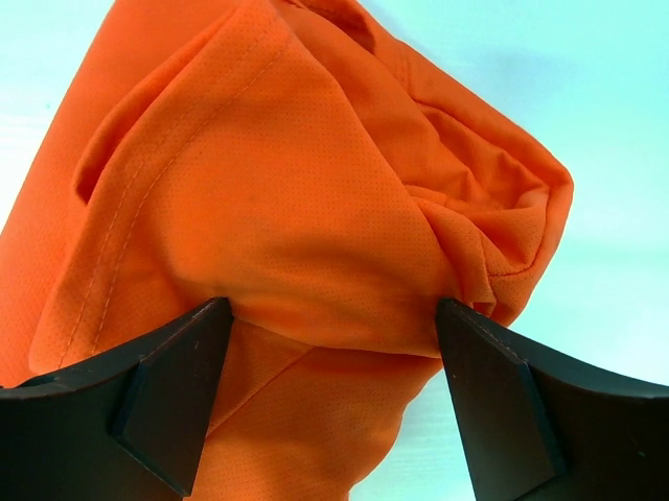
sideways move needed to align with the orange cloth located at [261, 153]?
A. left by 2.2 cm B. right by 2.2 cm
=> A. left by 2.2 cm
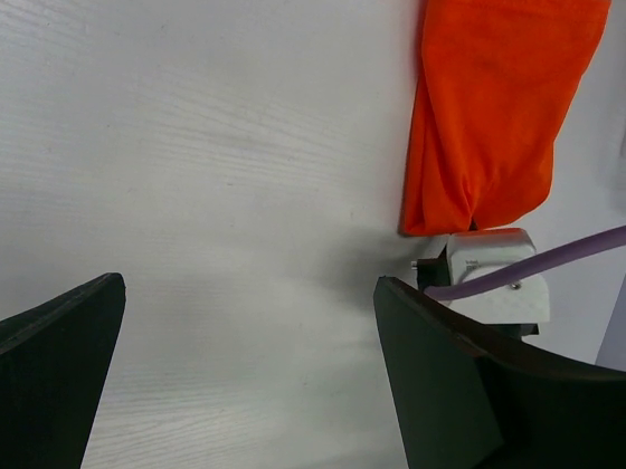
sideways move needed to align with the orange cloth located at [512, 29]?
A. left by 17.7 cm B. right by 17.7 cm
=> B. right by 17.7 cm
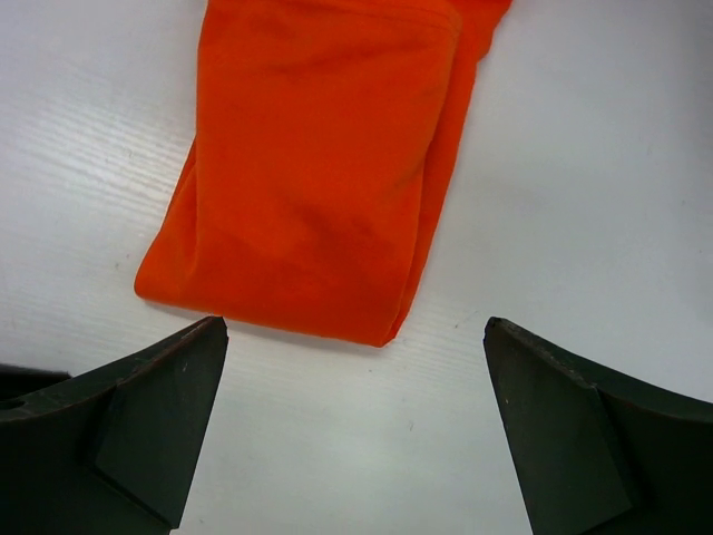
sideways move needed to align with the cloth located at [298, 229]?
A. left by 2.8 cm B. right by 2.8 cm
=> A. left by 2.8 cm
